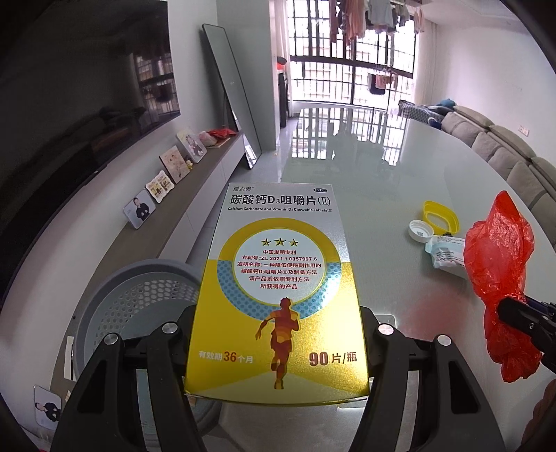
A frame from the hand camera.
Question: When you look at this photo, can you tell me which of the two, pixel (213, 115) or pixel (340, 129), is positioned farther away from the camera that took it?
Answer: Pixel (213, 115)

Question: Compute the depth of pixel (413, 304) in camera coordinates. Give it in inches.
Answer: Around 7.6 in

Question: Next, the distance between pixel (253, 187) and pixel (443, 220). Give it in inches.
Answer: Around 13.2 in

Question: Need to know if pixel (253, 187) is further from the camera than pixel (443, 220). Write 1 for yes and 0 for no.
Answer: 0

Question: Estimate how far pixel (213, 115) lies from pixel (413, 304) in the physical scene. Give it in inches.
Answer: Around 79.5 in

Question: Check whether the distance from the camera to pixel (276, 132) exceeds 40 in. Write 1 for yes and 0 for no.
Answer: 1

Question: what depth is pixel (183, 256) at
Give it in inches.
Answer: Around 36.6 in

